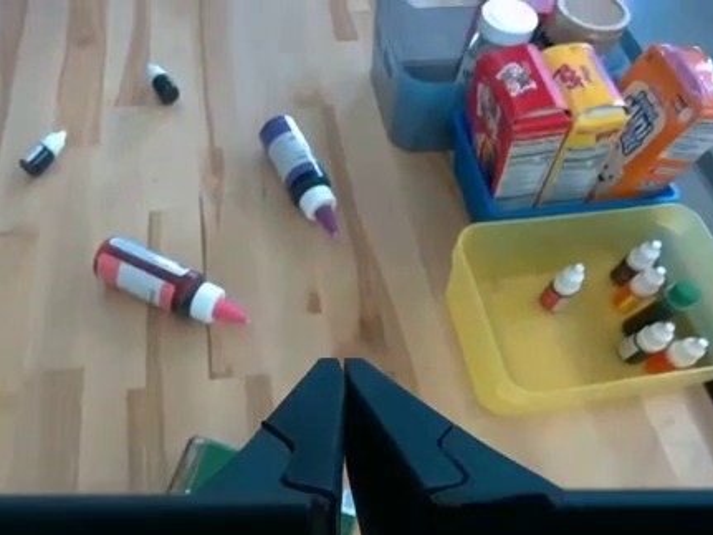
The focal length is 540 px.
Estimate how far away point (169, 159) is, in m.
0.47
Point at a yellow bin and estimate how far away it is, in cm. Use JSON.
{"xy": [545, 365], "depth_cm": 39.3}
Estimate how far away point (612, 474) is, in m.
0.36
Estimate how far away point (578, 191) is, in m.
0.41
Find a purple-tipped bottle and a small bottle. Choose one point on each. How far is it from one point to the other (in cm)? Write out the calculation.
Purple-tipped bottle: at (291, 156), depth ≈ 44.1 cm
Small bottle: at (566, 282), depth ≈ 38.6 cm
Gap in the image plane ≈ 22.5 cm
Depth gap = 44.1 - 38.6 = 5.5 cm
Straight-line distance = √(gap in the image plane² + depth gap²) = √(22.5² + 5.5²) = 23.2 cm
